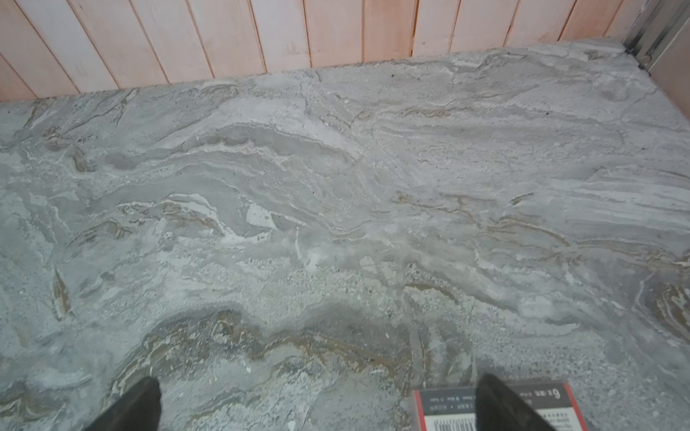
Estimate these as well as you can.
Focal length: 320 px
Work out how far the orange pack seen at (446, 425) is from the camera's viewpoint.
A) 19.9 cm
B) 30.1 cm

A)

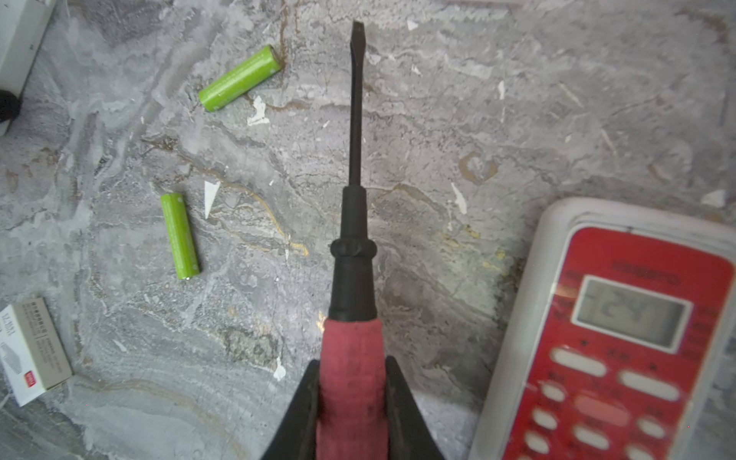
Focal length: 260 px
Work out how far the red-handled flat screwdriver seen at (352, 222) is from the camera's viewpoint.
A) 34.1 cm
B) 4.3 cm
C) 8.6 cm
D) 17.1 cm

C)

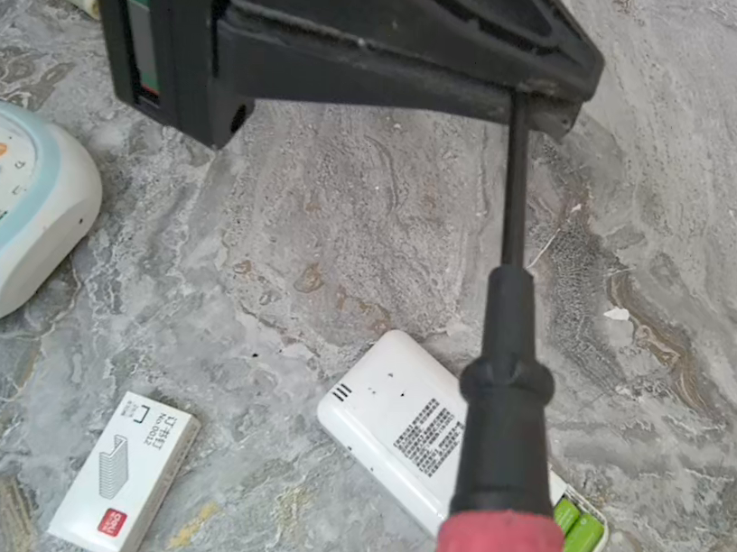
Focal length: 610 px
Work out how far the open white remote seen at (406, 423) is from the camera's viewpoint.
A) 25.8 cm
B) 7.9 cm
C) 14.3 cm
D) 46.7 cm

A)

